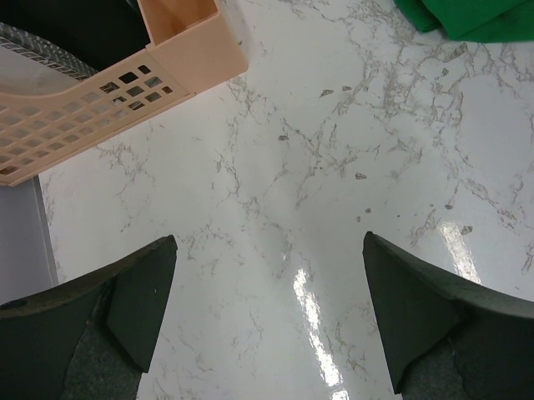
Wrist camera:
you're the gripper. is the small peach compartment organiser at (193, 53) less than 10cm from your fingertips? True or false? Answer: False
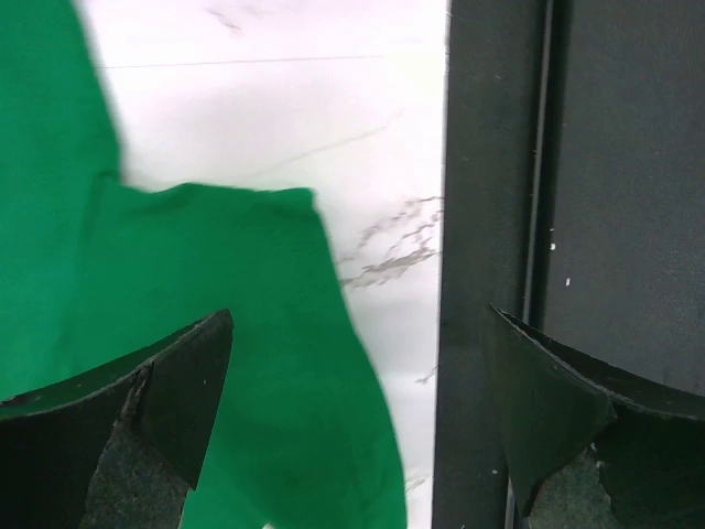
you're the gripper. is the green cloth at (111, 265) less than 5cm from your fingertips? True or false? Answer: False
